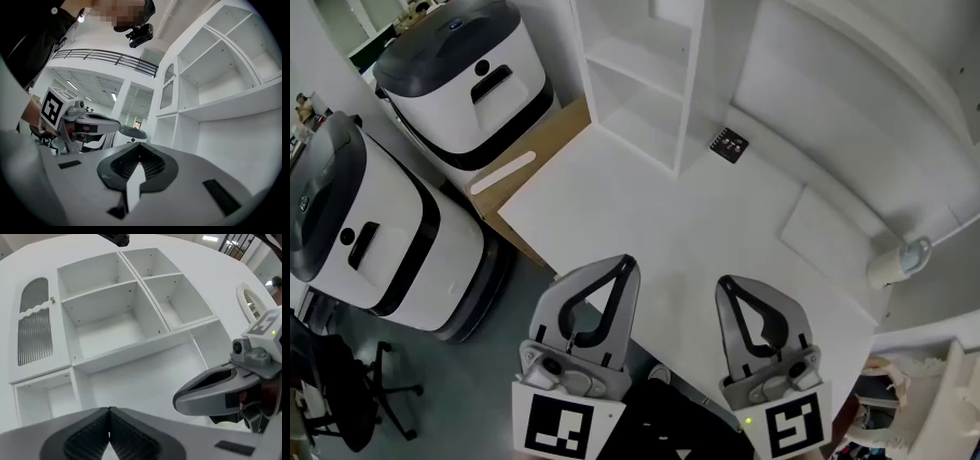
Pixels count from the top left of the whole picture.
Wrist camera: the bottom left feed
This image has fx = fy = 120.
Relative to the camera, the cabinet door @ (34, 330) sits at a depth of 15.0 inches.
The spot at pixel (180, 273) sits 25.0 inches from the camera.
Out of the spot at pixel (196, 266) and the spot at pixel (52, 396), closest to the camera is the spot at pixel (52, 396).
